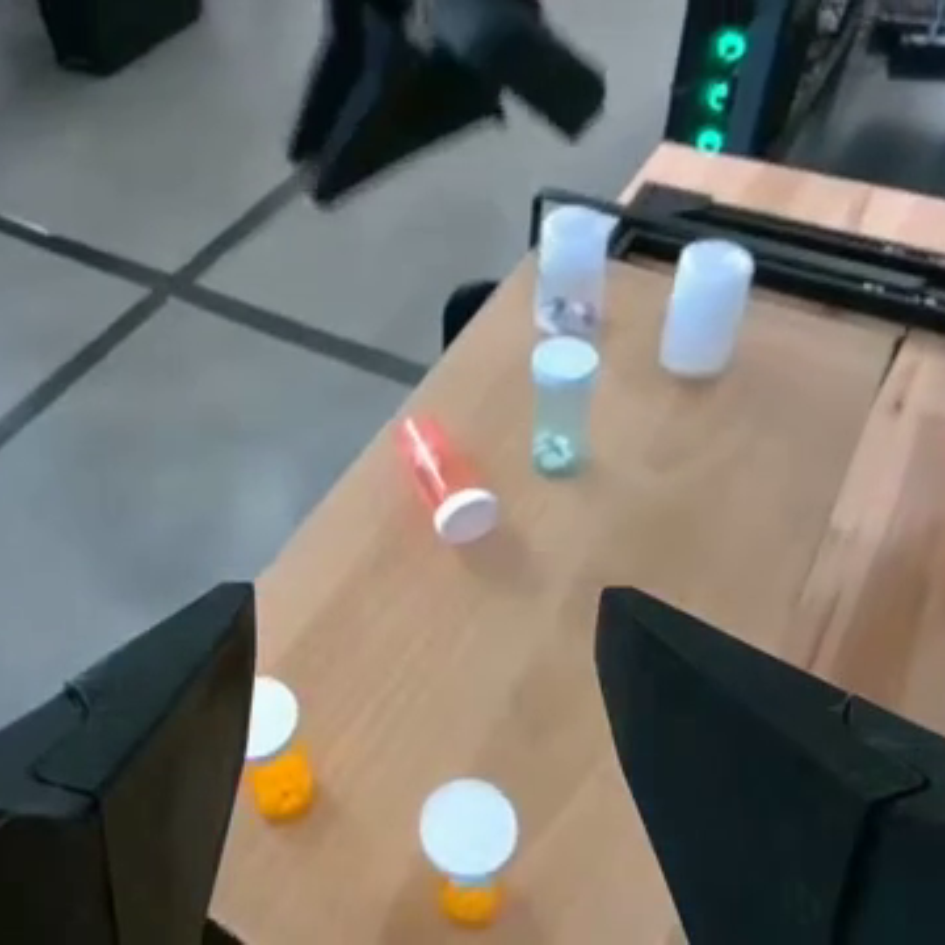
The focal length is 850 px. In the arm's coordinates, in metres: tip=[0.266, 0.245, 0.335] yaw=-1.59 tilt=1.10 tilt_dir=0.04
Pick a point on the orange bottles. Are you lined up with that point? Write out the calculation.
Orange bottles: at (468, 841)
Spot straight below the gripper: below the image
Gap right in the image ≈ 0.002 m
Gap up in the image ≈ 0.024 m
Image right, in the arm's axes = (cos(yaw), sin(yaw)) = (cos(-1.59), sin(-1.59)) = (-0.019, -1.000)
Image up, in the arm's axes = (-sin(yaw), cos(yaw)) = (1.000, -0.019)
Move = gap right × image right + gap up × image up = 0.002 × (-0.019, -1.000) + 0.024 × (1.000, -0.019) = (0.024, -0.002) m
New position = tip + move = (0.266, 0.245) + (0.024, -0.002) = (0.290, 0.243) m
Length of the move = √(0.024² + (-0.002)²) = 0.024 m
Lined up (within 0.02 m)? 0.024 ≥ 0.02, so no
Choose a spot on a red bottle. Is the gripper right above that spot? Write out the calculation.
Red bottle: at (437, 484)
Spot straight below the gripper: below the image
Gap right in the image ≈ 0.000 m
Gap up in the image ≈ 0.201 m
Image right, in the arm's axes = (cos(yaw), sin(yaw)) = (cos(-1.59), sin(-1.59)) = (-0.019, -1.000)
Image up, in the arm's axes = (-sin(yaw), cos(yaw)) = (1.000, -0.019)
Move = gap right × image right + gap up × image up = 0.000 × (-0.019, -1.000) + 0.201 × (1.000, -0.019) = (0.201, -0.004) m
New position = tip + move = (0.266, 0.245) + (0.201, -0.004) = (0.467, 0.241) m
Length of the move = √(0.201² + (-0.004)²) = 0.201 m
Lined up (within 0.02 m)? 0.201 ≥ 0.02, so no
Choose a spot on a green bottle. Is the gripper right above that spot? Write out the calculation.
Green bottle: at (565, 408)
Spot straight below the gripper: below the image
Gap right in the image ≈ 0.057 m
Gap up in the image ≈ 0.209 m
Image right, in the arm's axes = (cos(yaw), sin(yaw)) = (cos(-1.59), sin(-1.59)) = (-0.019, -1.000)
Image up, in the arm's axes = (-sin(yaw), cos(yaw)) = (1.000, -0.019)
Move = gap right × image right + gap up × image up = 0.057 × (-0.019, -1.000) + 0.209 × (1.000, -0.019) = (0.208, -0.061) m
New position = tip + move = (0.266, 0.245) + (0.208, -0.061) = (0.474, 0.184) m
Length of the move = √(0.208² + (-0.061)²) = 0.217 m
Lined up (within 0.02 m)? 0.217 ≥ 0.02, so no
